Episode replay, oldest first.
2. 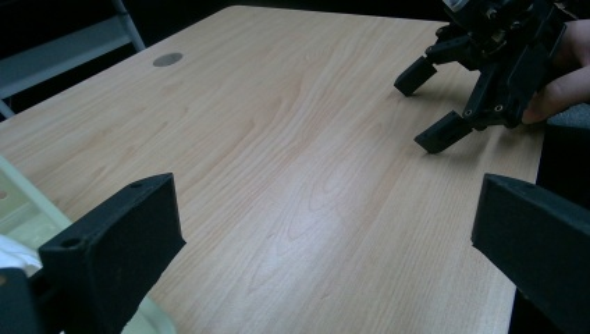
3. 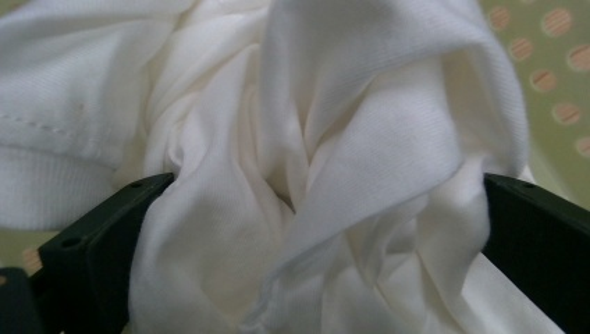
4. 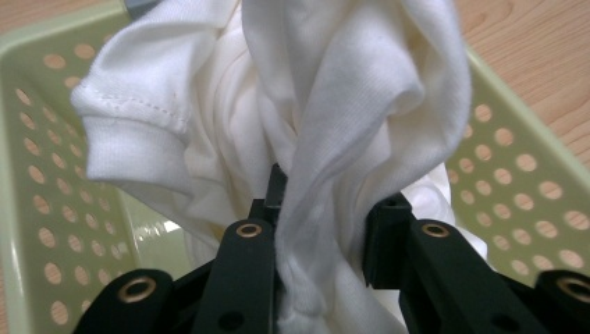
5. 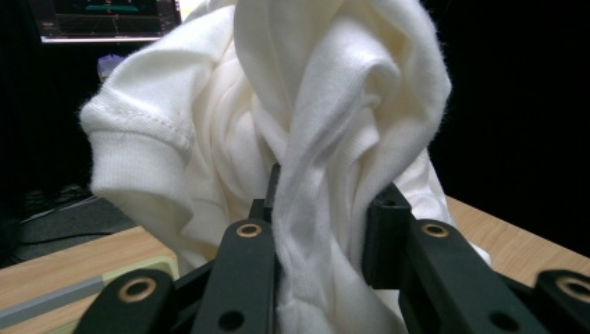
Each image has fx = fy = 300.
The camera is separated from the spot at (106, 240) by 46 centimetres.
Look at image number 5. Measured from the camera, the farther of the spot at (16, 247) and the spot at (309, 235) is the spot at (16, 247).
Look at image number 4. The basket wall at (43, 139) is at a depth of 14 centimetres.
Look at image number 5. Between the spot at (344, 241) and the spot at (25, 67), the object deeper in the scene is the spot at (25, 67).
